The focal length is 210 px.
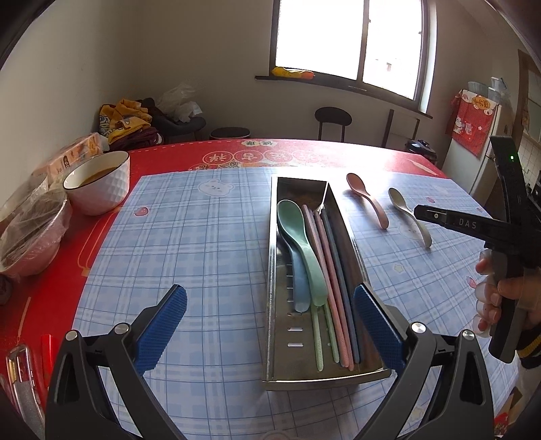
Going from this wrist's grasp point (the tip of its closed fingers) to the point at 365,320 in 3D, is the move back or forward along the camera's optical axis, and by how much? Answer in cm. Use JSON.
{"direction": "back", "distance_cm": 4.3}

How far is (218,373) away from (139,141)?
776 millimetres

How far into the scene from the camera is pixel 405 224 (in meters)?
0.313

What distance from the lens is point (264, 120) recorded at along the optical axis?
1.191 metres

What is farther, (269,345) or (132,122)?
(132,122)

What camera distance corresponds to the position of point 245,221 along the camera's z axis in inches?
11.55

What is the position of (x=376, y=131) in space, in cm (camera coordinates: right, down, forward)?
(83.3, -71.9, 133.5)

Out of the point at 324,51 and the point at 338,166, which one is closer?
the point at 338,166

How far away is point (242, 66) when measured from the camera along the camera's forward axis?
0.954m

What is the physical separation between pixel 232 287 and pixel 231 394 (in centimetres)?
11.1

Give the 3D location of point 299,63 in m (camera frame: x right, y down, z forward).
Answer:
(0.205, -1.091, 1.089)

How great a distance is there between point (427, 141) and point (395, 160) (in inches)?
58.72

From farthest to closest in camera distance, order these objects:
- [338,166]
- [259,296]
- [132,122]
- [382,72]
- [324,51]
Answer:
[382,72] > [324,51] > [132,122] > [338,166] > [259,296]

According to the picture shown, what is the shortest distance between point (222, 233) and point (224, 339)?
0.143 meters

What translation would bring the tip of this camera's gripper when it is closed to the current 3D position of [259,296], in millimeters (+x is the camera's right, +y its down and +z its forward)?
(-9, 38, 73)

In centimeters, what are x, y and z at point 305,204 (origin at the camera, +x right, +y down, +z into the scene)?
(5.4, -3.1, 30.7)

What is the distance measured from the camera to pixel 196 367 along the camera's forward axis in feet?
0.463

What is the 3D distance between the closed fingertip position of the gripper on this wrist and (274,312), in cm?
3.8

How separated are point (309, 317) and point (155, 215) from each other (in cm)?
26.2

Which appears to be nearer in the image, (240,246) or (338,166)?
(240,246)

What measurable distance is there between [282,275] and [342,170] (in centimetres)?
33.0

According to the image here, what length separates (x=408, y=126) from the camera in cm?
132.1

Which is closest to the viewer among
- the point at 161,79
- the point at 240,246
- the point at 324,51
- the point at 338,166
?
the point at 240,246

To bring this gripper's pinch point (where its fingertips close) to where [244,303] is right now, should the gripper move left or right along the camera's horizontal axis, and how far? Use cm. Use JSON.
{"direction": "left", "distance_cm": 2.4}

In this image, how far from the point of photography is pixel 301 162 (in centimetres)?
46.8

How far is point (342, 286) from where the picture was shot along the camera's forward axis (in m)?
0.212

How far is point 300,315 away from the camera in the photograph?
18.9 centimetres
